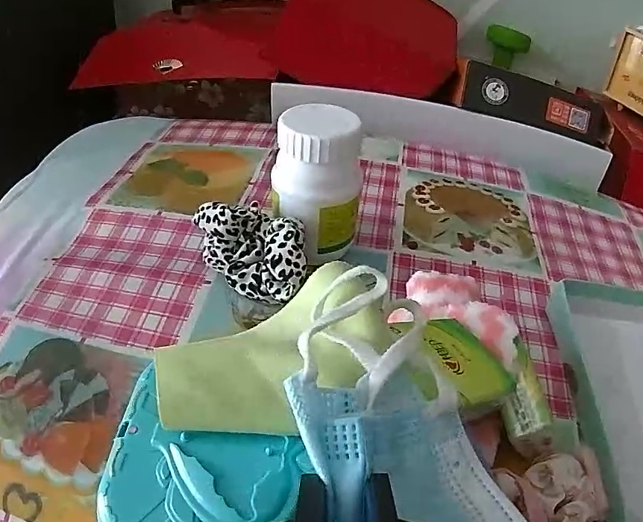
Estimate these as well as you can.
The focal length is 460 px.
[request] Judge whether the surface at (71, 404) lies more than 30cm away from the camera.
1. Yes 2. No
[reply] 2
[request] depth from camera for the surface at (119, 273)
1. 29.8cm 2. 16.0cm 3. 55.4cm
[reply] 1
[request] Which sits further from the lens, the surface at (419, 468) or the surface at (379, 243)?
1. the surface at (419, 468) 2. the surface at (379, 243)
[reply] 2
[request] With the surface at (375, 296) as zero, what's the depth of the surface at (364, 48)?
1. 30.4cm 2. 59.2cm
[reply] 1
